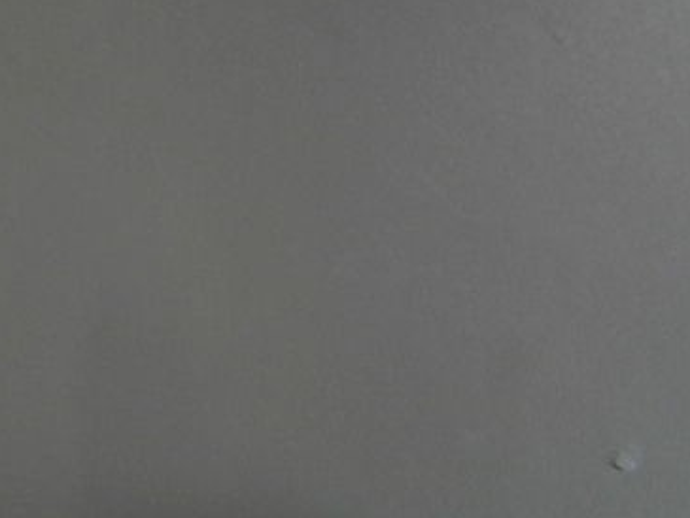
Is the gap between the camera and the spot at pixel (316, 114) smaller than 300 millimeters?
Yes.

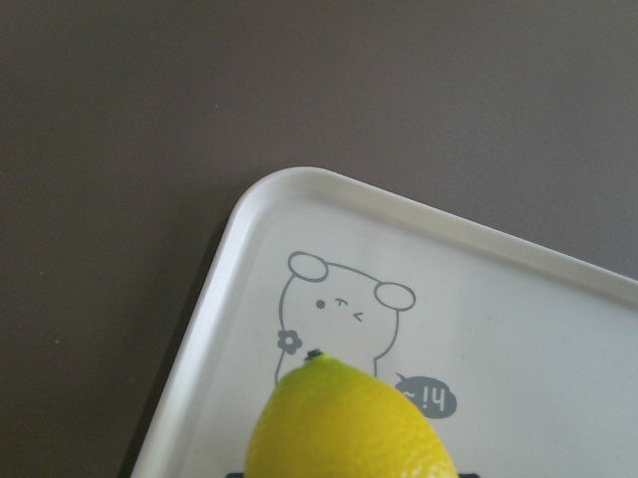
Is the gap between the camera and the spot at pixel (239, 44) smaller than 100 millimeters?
No.

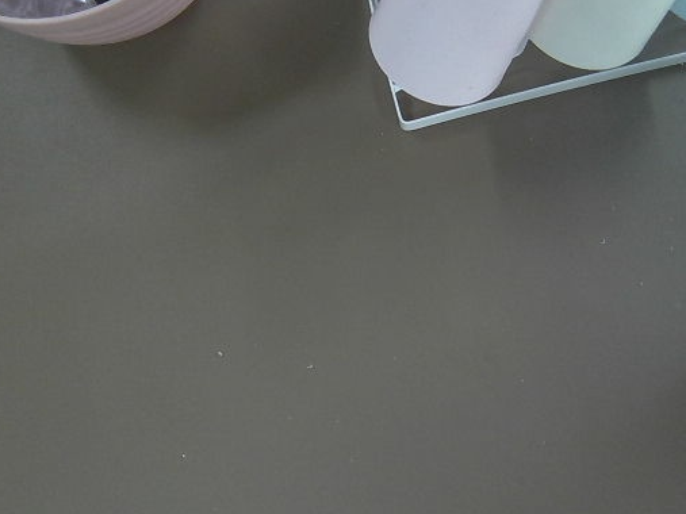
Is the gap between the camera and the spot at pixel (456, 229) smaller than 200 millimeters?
No.

